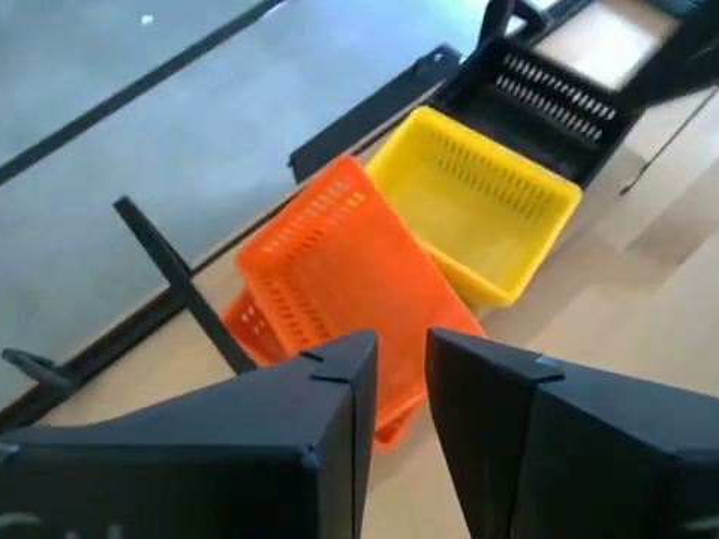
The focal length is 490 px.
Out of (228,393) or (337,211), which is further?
(337,211)

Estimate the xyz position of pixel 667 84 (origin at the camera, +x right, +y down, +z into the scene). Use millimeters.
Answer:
(115, -69, 181)

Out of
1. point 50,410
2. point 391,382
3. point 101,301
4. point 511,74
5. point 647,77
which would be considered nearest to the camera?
point 647,77

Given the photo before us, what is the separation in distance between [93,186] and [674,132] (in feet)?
5.02

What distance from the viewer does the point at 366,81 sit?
1.67m

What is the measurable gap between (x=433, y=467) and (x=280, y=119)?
1.40 meters

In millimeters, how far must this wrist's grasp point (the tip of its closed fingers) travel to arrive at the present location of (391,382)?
249

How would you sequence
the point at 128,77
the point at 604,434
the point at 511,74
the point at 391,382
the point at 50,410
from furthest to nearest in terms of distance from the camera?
1. the point at 128,77
2. the point at 511,74
3. the point at 50,410
4. the point at 391,382
5. the point at 604,434

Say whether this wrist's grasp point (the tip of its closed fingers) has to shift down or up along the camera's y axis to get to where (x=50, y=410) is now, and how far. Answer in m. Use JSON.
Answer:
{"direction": "down", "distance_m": 0.107}

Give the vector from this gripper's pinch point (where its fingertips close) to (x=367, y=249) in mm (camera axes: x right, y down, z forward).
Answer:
(-3, -35, 252)

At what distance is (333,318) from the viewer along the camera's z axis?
378 millimetres

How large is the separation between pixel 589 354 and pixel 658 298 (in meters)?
0.09

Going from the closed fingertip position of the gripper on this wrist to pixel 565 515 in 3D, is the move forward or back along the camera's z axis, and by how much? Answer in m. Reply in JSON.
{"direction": "back", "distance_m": 0.054}

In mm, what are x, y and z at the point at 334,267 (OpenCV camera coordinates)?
(-19, -2, 377)

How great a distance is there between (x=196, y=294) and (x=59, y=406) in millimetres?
256

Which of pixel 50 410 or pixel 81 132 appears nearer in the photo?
pixel 50 410

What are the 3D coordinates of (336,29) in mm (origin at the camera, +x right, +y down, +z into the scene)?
(-86, -883, 1781)

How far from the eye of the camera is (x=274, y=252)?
0.37 metres

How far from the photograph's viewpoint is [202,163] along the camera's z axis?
1528 mm

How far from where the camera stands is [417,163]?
1.458 feet

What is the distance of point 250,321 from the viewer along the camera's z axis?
1.223 feet

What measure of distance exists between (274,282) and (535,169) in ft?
0.75

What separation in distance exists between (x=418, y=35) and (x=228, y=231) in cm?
101.0

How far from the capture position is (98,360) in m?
0.44

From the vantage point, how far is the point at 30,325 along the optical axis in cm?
130.6

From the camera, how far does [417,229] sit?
0.44 m

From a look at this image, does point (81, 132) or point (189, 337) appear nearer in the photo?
point (189, 337)
